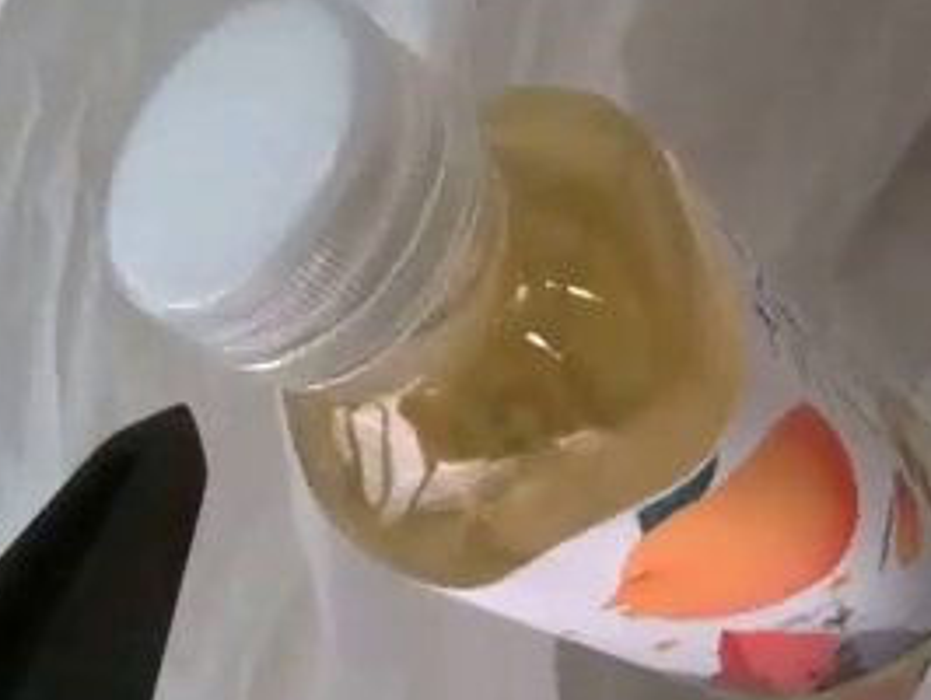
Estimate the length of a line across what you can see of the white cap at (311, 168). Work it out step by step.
True size: about 3.7 cm
Opposite edges: (205, 343), (391, 38)
Apparent size = sqrt((391 - 205)^2 + (343 - 38)^2) = 357 px
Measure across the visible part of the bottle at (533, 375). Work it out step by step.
True size: about 6.2 cm
Opposite edges: (358, 544), (707, 210)
Apparent size = sqrt((707 - 358)^2 + (544 - 210)^2) = 483 px
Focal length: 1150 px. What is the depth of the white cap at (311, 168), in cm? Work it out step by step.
Distance = focal length * true size / apparent size = 1150 * 3.7 / 357 = 11.9 cm
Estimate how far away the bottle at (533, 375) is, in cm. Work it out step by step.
Distance = focal length * true size / apparent size = 1150 * 6.2 / 483 = 14.8 cm
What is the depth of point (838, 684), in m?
0.208
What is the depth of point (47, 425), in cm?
15.8
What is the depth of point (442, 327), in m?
0.130
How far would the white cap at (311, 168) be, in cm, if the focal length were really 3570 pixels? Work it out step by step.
Distance = focal length * true size / apparent size = 3570 * 3.7 / 357 = 37.0 cm
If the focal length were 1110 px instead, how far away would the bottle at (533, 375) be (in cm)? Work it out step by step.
Distance = focal length * true size / apparent size = 1110 * 6.2 / 483 = 14.2 cm
